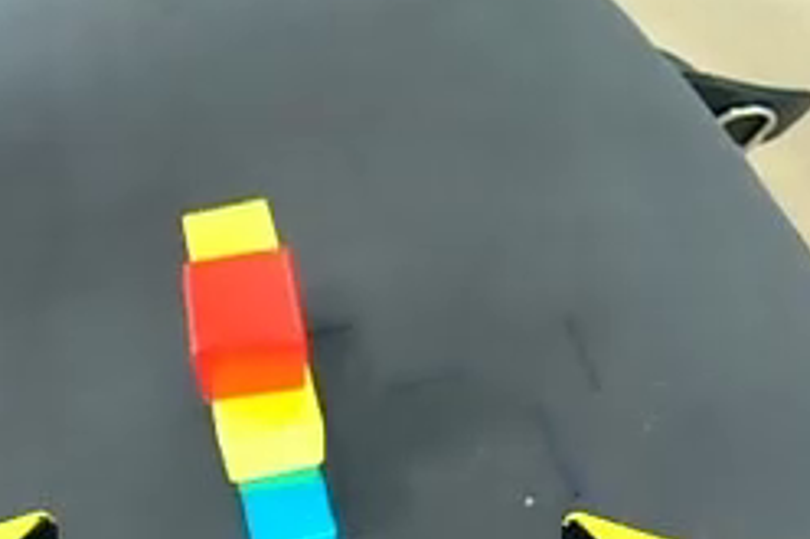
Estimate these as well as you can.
Would you need to subtract from the yellow cube at <272, 436>'s x-coordinate to reach the centre's x? no
If the image is covered over from the top downward, is the yellow cube at <272, 436> hidden before the red cube at <243, 315>? no
Which vertical edge of the picture, left or right, is furthest from the yellow cube at <272, 436>? right
